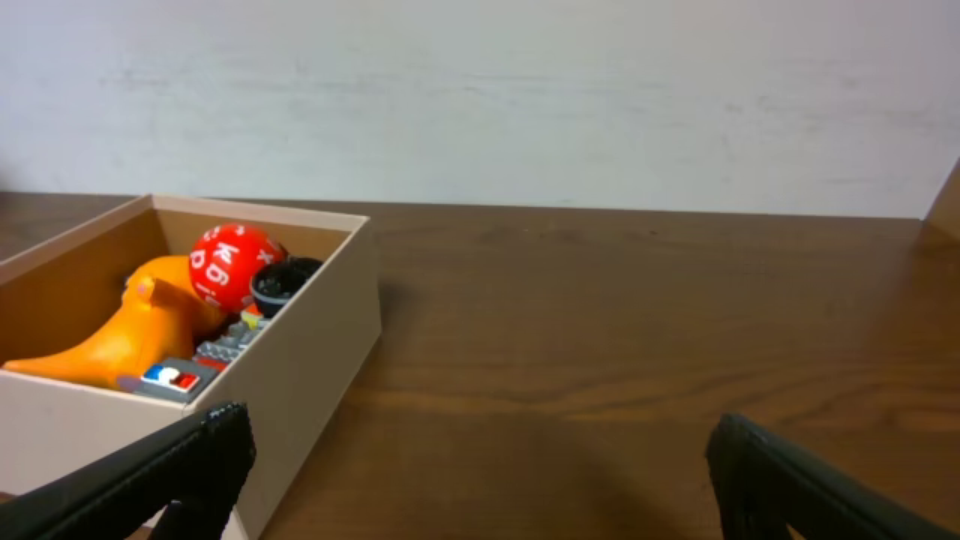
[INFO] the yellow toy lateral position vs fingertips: 191mm to the left
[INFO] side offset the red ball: 160mm to the left
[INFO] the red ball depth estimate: 319mm
